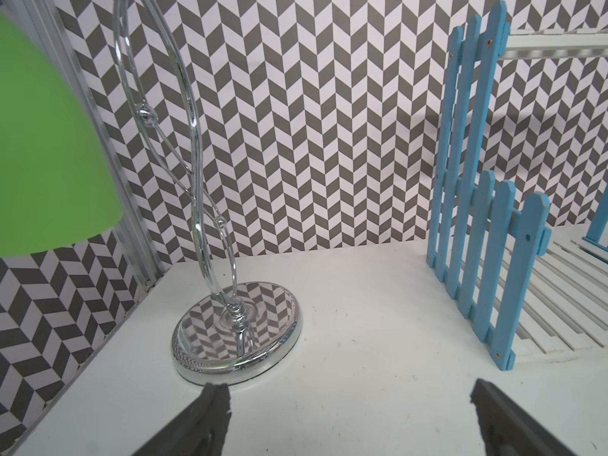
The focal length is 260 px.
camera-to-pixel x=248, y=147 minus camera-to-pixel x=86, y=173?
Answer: 0.279 metres
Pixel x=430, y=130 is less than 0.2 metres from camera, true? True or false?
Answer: False
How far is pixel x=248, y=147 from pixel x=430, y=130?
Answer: 0.308 metres
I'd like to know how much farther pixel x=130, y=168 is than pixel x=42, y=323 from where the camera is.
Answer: 0.131 metres
